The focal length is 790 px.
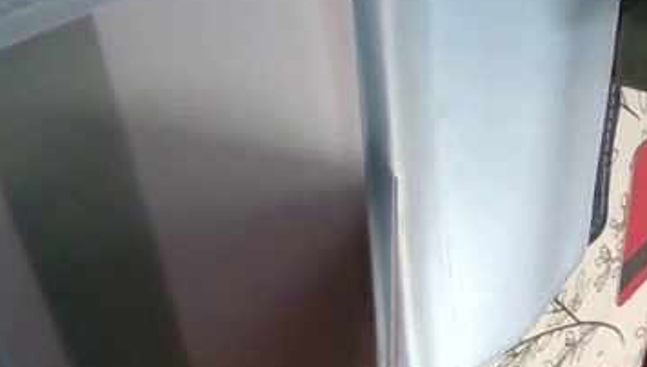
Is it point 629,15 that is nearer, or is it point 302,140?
point 302,140

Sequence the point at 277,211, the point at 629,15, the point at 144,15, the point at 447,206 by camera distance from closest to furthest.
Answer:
the point at 144,15 → the point at 277,211 → the point at 447,206 → the point at 629,15

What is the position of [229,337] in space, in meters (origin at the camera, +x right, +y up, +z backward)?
(-0.011, -0.019, -0.095)

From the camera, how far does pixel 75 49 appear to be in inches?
2.73

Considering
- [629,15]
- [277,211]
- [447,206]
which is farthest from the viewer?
[629,15]

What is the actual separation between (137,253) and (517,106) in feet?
0.236

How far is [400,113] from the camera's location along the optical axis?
0.108m

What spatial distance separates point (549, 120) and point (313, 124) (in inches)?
2.30

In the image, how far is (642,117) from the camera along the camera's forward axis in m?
0.189

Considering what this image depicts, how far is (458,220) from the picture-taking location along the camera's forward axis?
0.127 metres

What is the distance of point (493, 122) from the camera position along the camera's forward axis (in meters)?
0.124

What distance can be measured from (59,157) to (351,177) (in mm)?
44

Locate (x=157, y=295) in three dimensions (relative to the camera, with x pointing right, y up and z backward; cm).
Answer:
(-1.7, -1.2, -8.4)

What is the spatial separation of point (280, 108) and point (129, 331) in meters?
0.030

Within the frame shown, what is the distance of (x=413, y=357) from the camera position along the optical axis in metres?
0.133

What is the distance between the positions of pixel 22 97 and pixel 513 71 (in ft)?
0.263

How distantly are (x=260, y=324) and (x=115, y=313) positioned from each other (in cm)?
2.3

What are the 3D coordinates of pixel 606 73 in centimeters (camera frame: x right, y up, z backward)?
(5.4, 2.1, -14.9)

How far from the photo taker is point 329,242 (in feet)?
0.345

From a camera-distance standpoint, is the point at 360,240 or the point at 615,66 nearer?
the point at 360,240

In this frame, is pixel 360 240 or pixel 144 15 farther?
pixel 360 240

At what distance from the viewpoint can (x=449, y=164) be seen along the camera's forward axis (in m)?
0.120

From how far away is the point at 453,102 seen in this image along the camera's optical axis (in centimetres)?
11.5
